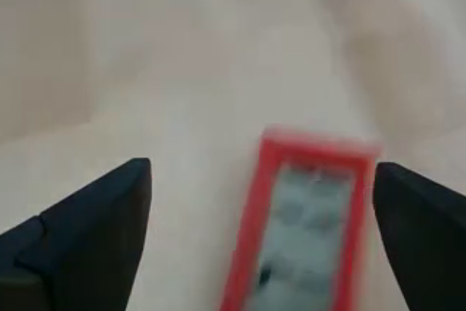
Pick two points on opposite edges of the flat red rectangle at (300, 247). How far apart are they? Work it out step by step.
True size ≈ 3.7 cm
Endpoints: (237, 236), (360, 258)
Size in pixels = √((360 − 237)² + (258 − 236)²) = 125 px
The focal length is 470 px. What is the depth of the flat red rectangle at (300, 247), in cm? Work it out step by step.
Depth = focal length × true size / size in pixels = 470 × 3.7 / 125 = 13.9 cm
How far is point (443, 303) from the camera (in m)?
0.078
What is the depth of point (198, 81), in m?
0.177
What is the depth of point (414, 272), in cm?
8.7
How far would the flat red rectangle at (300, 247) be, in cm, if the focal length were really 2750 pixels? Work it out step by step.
Depth = focal length × true size / size in pixels = 2750 × 3.7 / 125 = 81.4 cm
